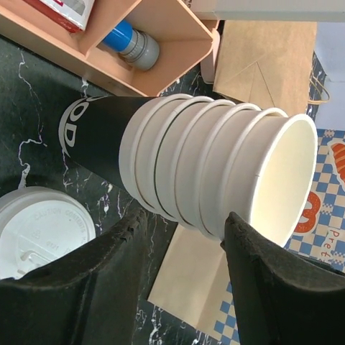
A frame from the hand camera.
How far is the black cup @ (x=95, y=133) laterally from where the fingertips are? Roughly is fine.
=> 6 centimetres to the left
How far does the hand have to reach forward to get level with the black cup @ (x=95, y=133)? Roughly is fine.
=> 8 centimetres
